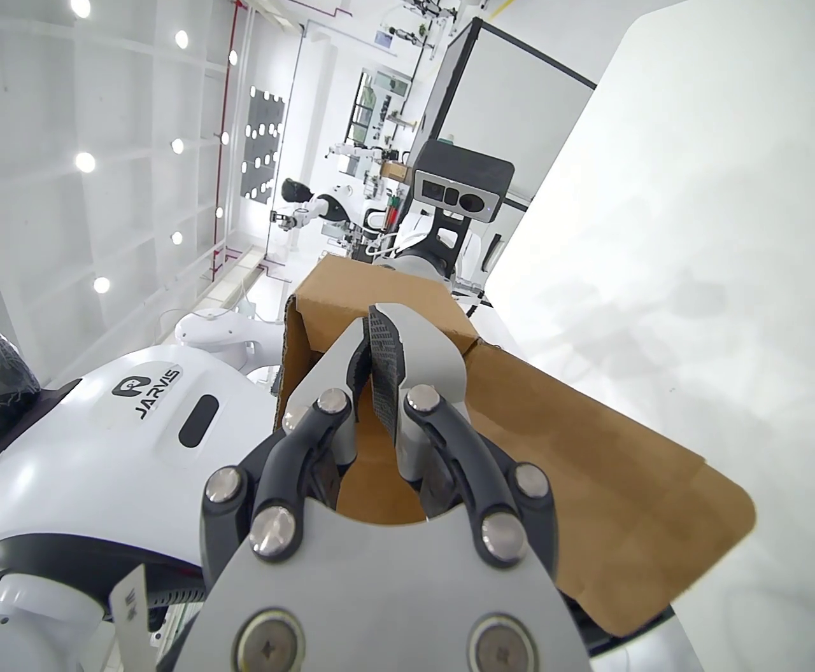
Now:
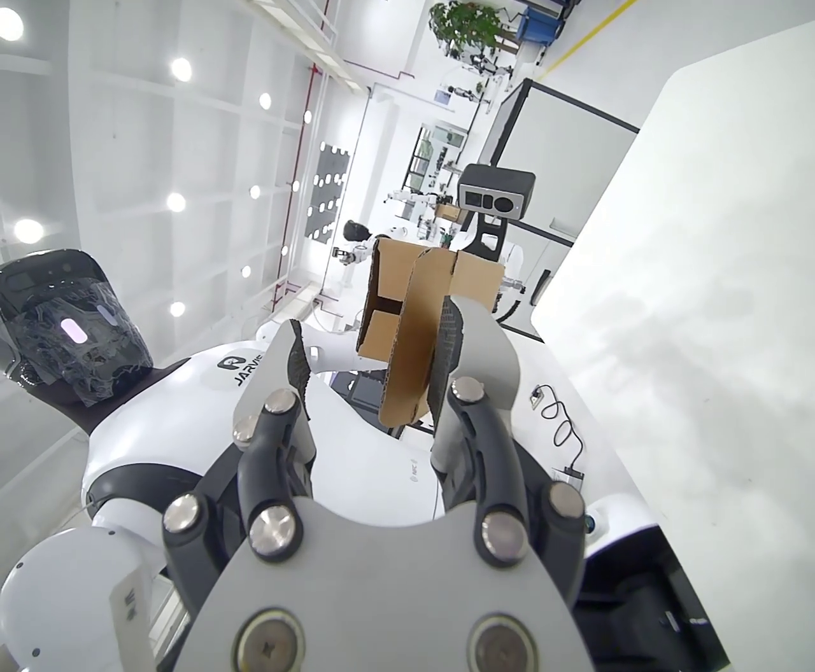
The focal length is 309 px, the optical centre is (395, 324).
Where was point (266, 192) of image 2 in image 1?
[191, 146]
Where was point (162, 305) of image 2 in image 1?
[83, 281]
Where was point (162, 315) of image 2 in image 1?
[85, 292]
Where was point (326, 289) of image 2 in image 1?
[271, 254]
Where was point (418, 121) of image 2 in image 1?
[358, 65]
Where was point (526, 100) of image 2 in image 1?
[476, 44]
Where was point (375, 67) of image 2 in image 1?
[308, 3]
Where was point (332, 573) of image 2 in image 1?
on the gripper
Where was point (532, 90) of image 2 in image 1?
[482, 32]
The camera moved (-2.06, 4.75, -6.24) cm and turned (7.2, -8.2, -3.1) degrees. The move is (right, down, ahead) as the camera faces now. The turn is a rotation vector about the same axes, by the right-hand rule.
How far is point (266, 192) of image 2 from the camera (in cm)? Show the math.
In image 1: (191, 146)
Lens distortion: small
Without the rotation = (191, 146) rotated by (-7.2, 8.2, 3.1) degrees = (266, 197)
Shift in y = 197 - 192 = 5 px, too small to triangulate
Depth by eye ~ 581.1 cm
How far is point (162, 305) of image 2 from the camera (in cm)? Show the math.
In image 1: (83, 281)
Lens distortion: too large to triangulate
Depth by eye ~ 428.3 cm
